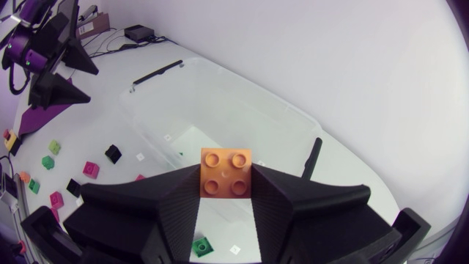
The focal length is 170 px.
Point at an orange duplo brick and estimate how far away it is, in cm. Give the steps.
Location: (225, 172)
Edge pixels: (225, 198), (226, 148)
Size in the image = √((226 - 225)² + (198 - 148)²) = 50 px
Real size ≈ 3.1 cm
Depth = focal length · real size / size in the image = 170 · 3.1 / 50 = 10.5 cm
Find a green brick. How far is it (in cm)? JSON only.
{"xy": [199, 248], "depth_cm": 22.2}
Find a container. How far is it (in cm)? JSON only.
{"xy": [219, 95], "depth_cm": 32.8}
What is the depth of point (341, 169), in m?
0.40
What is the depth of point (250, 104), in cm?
29.7
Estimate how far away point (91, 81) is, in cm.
49.5
